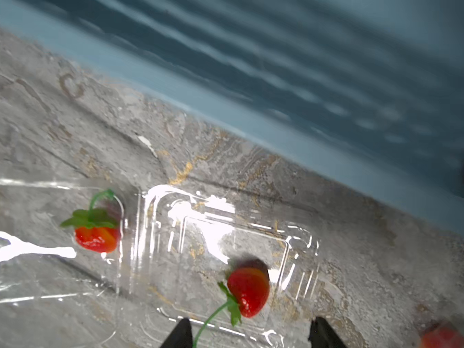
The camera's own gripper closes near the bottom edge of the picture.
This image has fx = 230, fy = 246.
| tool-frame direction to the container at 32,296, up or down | Down |
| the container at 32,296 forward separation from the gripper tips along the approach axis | 0.061 m |
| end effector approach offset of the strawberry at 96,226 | 0.051 m |
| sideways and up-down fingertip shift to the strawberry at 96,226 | 0.094 m to the left; 0.016 m up |
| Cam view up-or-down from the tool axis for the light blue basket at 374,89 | Up |
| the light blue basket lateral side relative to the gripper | Right |
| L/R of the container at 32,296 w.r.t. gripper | Left |
